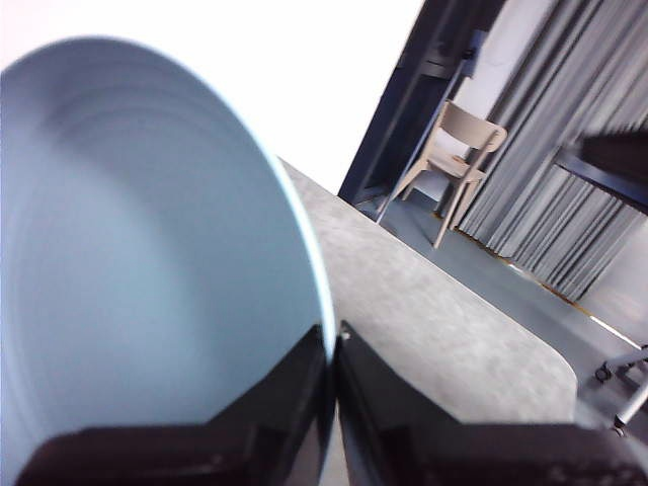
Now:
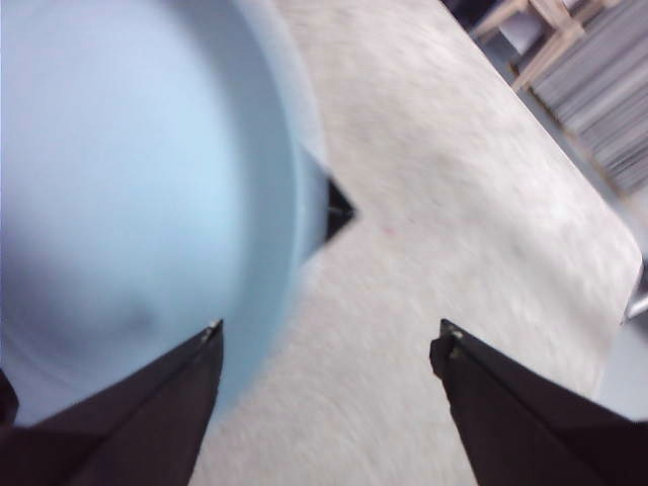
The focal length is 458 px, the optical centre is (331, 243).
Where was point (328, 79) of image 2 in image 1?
hidden
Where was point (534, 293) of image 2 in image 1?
hidden
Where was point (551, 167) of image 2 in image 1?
[463, 308]
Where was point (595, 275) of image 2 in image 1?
[530, 403]
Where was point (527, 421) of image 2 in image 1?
on the gripper
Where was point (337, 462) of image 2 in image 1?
out of view
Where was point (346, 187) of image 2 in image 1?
hidden
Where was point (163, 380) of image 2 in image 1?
on the gripper
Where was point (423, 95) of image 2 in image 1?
[331, 276]
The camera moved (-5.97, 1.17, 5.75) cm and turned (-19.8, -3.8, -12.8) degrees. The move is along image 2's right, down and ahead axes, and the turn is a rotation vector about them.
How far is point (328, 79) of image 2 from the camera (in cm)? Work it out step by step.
Match in image 1: hidden, so can't triangulate
Depth by eye ≈ 49.4 cm
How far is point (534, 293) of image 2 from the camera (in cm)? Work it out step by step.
Match in image 1: hidden, so can't triangulate
Depth by eye ≈ 49.9 cm
